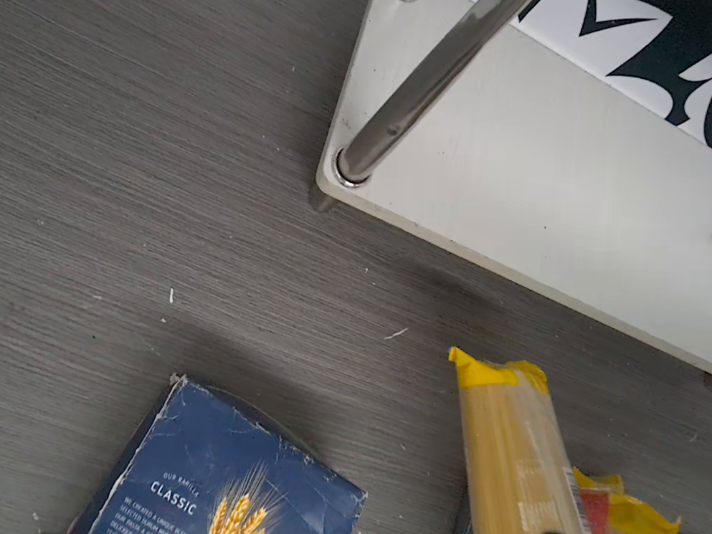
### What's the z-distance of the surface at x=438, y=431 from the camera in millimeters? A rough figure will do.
About 410mm from the camera.

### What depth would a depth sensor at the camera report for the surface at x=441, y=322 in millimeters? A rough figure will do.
I'd say 435mm.

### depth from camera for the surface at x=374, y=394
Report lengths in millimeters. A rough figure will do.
Close to 393mm.

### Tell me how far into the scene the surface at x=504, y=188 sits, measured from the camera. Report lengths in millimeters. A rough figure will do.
Roughly 409mm.

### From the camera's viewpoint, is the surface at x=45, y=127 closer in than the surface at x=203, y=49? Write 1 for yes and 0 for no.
1

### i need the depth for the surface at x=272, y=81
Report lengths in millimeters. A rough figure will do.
About 415mm from the camera.

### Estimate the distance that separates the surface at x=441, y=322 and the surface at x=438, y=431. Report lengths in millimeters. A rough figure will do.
86mm or so.

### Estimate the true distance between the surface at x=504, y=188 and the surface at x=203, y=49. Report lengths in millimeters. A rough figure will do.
~267mm

